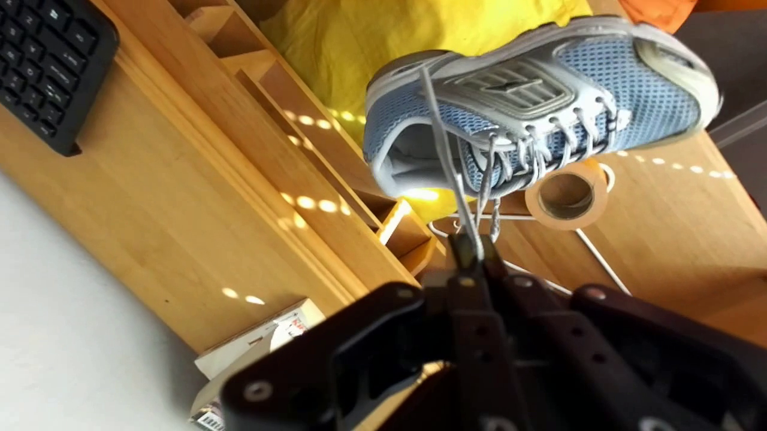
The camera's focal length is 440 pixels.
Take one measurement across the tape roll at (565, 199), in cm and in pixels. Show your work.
Real size ≈ 11.9 cm
Edges: (531, 214), (607, 182)
Apparent size = √((607 - 531)² + (214 - 182)²) = 82 px
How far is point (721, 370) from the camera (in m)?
0.094
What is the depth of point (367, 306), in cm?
11.3
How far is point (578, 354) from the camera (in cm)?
8.9
